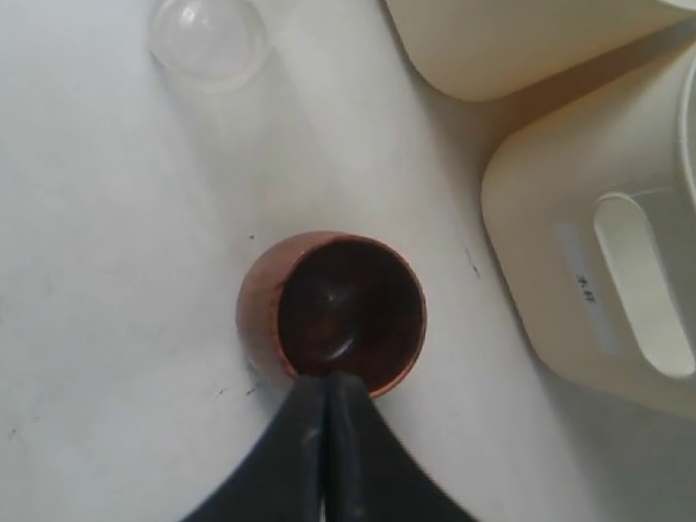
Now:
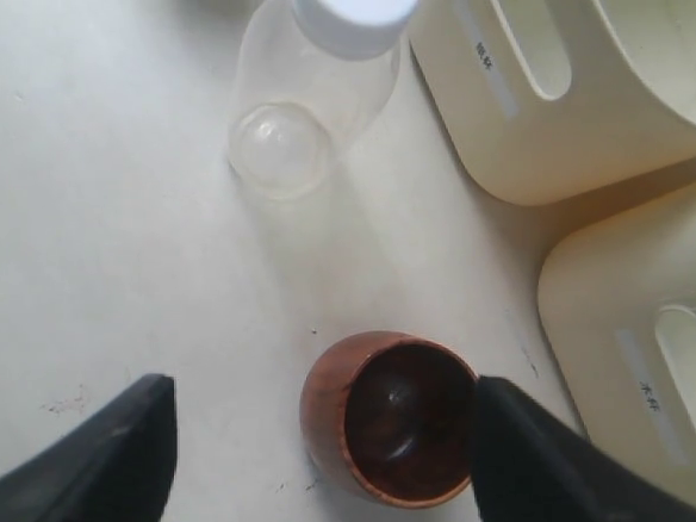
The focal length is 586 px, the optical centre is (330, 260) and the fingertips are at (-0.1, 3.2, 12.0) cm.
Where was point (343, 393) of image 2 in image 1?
[276, 292]
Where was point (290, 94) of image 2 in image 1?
out of view
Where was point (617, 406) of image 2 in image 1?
[555, 302]
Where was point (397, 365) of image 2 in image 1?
[335, 263]
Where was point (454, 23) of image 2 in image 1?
out of view
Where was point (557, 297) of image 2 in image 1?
[499, 195]
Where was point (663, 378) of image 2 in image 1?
[599, 269]
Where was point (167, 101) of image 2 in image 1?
out of view
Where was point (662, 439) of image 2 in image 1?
[596, 330]
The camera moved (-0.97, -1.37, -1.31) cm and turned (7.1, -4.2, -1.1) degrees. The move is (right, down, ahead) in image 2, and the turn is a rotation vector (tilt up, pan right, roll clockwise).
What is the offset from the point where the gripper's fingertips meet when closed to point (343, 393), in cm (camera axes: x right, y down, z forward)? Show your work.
Match in image 1: (276, 292)
Lens distortion: small
With the camera's turn undone = (276, 292) rotated by (-7.1, 4.2, 1.1) degrees = (317, 365)
Shift in y = 365 - 393 = -28 px
Pixels from centre = 365 - 260 = 105 px
Depth = (focal length * move down - pixels from centre * move ahead) / shift = (586 * (-1.37) - 105 * (-1.31)) / (-28) = (-802.82 - (-137.55)) / (-28) = -665.27 / (-28) = 23.8 cm
Right of the camera = (x - centre x) * depth / focal length = (343 - 330) * 23.8 / 586 = 0.5 cm
Down from the camera = (y - centre y) * depth / focal length = (393 - 260) * 23.8 / 586 = 5.4 cm
Offset = (right, down, depth) - fingertips = (0.5, 5.4, 23.8) - (-0.1, 3.2, 12.0) = (0.6, 2.2, 11.8) cm
Between the fingers? no
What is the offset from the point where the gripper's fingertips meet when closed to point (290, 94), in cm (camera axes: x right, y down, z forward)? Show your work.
Match in image 1: out of view, so can't triangulate
Depth ≈ 21.6 cm
Right of the camera = (x - centre x) * depth / focal length = (290 - 330) * 21.6 / 586 = -1.5 cm
Down from the camera = (y - centre y) * depth / focal length = (94 - 260) * 21.6 / 586 = -6.1 cm
Offset = (right, down, depth) - fingertips = (-1.5, -6.1, 21.6) - (-0.1, 3.2, 12.0) = (-1.4, -9.3, 9.6) cm
Between the fingers? no
